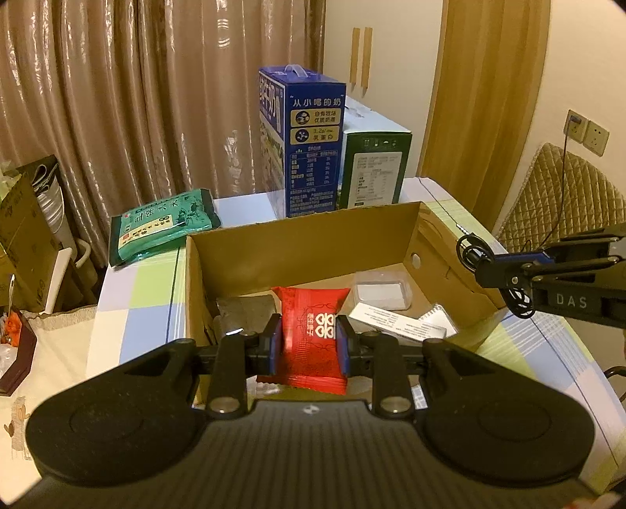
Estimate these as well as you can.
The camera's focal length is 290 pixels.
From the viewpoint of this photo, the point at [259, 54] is 1.079 m away.
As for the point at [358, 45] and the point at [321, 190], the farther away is the point at [358, 45].
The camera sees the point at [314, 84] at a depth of 0.356 m.
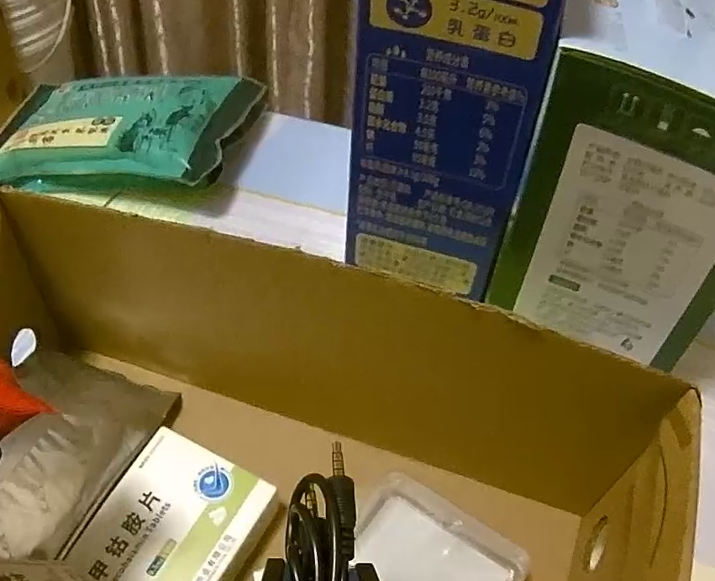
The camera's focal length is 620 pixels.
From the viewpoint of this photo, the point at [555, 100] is 0.268 m away.
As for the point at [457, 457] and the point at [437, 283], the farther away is the point at [437, 283].
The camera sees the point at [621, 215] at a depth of 0.295 m.
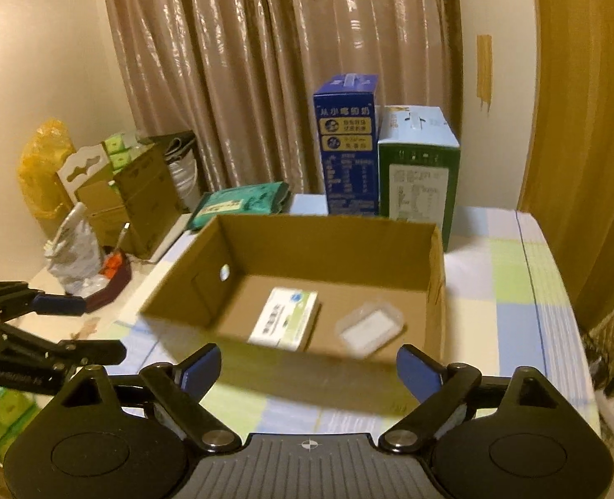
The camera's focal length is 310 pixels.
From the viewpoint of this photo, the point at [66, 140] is 1.126 m away.
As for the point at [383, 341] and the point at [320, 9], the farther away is the point at [320, 9].
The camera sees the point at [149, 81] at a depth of 1.486 m.
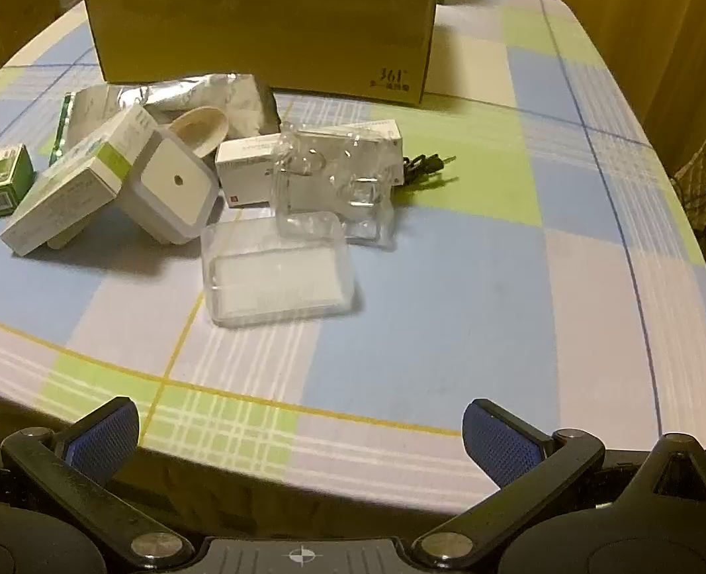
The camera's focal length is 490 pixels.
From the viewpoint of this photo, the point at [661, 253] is 0.351 m away.
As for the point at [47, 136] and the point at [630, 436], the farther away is the point at [47, 136].
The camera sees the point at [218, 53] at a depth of 0.414 m.
